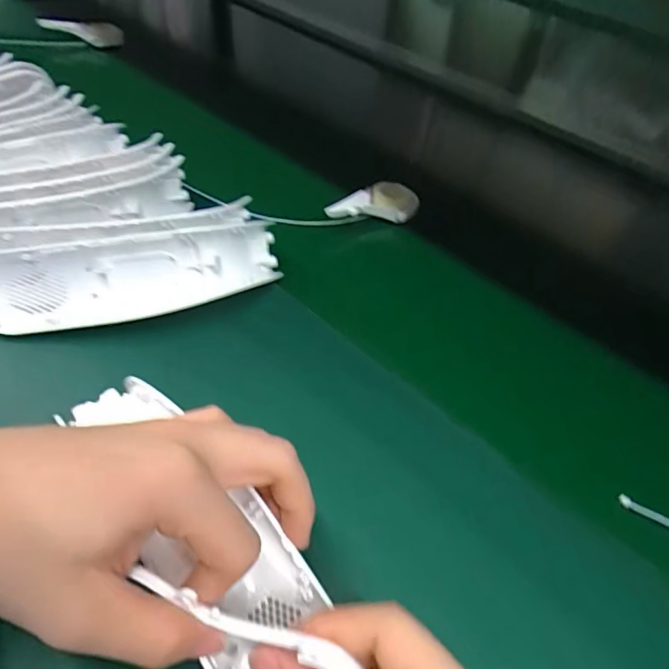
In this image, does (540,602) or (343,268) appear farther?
(343,268)

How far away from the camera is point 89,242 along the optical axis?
31.2 centimetres

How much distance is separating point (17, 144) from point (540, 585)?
483 millimetres

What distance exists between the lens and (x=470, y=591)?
30.7 centimetres

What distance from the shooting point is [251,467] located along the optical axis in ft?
0.626

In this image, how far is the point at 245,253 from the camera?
0.352 m

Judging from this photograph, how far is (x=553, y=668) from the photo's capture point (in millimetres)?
280

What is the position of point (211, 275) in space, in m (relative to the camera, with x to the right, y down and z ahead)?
(-0.087, -0.042, 0.345)

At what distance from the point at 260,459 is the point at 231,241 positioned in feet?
0.621

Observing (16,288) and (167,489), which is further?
(16,288)

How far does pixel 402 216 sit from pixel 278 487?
0.299m

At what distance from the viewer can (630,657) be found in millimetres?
275

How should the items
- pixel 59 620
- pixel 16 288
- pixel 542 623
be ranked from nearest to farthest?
pixel 59 620 < pixel 542 623 < pixel 16 288

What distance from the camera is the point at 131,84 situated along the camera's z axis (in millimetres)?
681

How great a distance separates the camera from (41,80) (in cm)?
45.2

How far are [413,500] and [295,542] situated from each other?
0.146m

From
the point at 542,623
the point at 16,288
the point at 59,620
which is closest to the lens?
the point at 59,620

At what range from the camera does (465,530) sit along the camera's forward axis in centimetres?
32.1

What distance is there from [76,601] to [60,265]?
234mm

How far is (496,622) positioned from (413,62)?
2132mm

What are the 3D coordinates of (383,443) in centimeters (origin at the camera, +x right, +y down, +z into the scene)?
(3.5, 7.8, 34.7)

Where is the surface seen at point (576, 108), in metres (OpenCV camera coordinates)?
(0.836, -0.780, 1.679)

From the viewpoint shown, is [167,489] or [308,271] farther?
[308,271]
